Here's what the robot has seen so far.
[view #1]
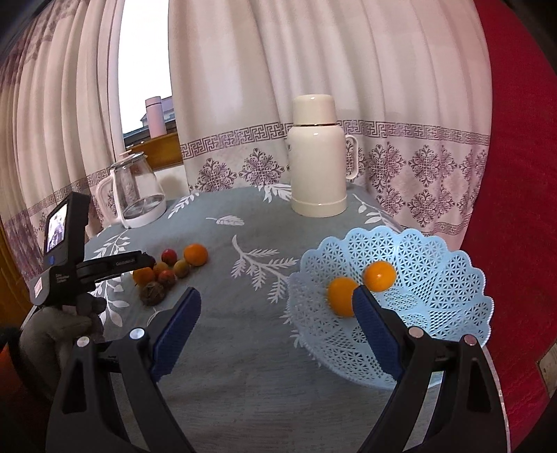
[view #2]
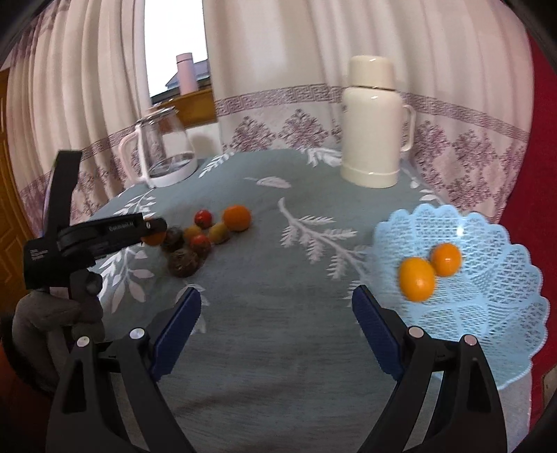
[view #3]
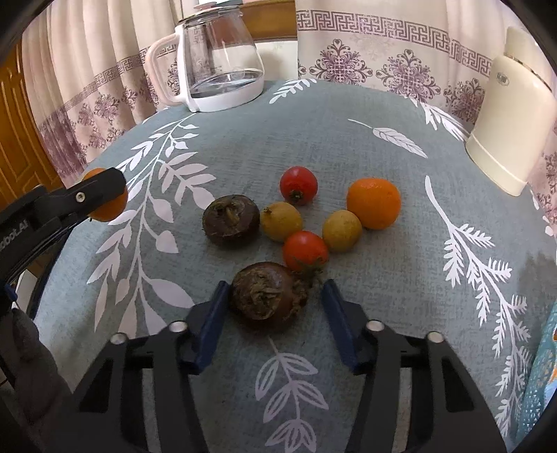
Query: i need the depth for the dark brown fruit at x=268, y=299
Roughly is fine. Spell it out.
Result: one hundred two millimetres
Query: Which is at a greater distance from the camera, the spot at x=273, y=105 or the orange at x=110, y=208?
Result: the spot at x=273, y=105
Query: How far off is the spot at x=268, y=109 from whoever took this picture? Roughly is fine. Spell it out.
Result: two hundred eighty-three millimetres
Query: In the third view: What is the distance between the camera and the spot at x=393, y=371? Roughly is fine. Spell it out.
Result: fifty millimetres
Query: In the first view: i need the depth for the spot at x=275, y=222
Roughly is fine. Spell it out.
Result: four hundred twenty-five millimetres
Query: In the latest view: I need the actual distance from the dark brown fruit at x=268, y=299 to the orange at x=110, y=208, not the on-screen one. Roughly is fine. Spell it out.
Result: one hundred eleven millimetres
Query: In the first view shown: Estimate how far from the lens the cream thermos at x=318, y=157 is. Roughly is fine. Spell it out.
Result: three hundred eighty-one millimetres
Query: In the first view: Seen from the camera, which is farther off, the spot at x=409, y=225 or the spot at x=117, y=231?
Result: the spot at x=409, y=225
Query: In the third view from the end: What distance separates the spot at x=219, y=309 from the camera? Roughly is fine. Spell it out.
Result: two hundred forty-five millimetres
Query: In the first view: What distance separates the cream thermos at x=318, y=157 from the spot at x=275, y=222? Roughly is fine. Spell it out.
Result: one hundred fifty-two millimetres
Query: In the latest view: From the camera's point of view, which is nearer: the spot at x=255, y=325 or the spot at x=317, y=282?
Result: the spot at x=255, y=325
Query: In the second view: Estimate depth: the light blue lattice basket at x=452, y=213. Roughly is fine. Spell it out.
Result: one hundred ninety-seven millimetres
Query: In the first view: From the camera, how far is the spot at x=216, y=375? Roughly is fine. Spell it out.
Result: one hundred sixty-six millimetres
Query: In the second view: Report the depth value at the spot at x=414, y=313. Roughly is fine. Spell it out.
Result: one hundred sixty millimetres
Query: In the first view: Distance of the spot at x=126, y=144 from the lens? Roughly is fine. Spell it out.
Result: six hundred ninety-nine millimetres
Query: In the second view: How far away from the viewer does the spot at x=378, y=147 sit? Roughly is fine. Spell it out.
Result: three hundred twenty-six millimetres
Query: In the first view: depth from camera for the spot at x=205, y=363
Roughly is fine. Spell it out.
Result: one hundred seventy-nine millimetres
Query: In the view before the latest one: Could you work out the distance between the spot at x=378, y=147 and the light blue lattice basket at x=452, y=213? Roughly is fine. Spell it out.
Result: one hundred eighty-two millimetres
